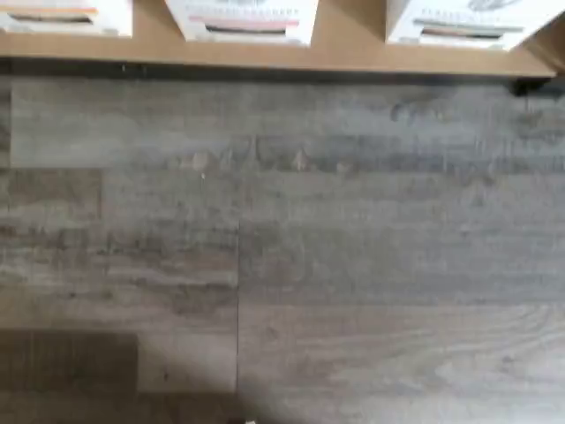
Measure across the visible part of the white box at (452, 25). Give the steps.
Real size ≈ 13.1 cm
Opposite edges: (387, 25), (544, 25)
Size in pixels = 544 − 387 = 157 px
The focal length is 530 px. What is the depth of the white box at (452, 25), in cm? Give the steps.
Depth = focal length × real size / size in pixels = 530 × 13.1 / 157 = 44.2 cm
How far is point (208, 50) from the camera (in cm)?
51.2
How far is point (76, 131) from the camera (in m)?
0.578
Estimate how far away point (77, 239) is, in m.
0.577
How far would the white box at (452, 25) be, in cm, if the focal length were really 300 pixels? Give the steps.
Depth = focal length × real size / size in pixels = 300 × 13.1 / 157 = 25.0 cm
